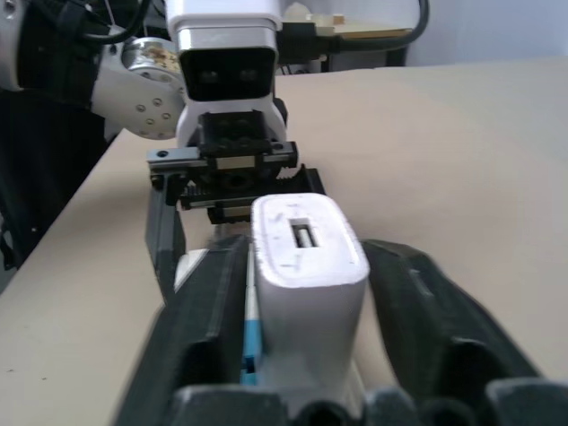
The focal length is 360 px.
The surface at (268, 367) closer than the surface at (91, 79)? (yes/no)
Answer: Yes
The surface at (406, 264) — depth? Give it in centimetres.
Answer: 8.0 centimeters
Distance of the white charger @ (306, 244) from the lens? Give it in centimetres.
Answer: 8.8 centimeters
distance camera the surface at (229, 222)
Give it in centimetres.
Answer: 20.4 centimeters
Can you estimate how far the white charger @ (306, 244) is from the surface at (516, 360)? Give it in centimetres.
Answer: 4.7 centimeters
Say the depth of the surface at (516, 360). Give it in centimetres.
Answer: 6.0 centimeters
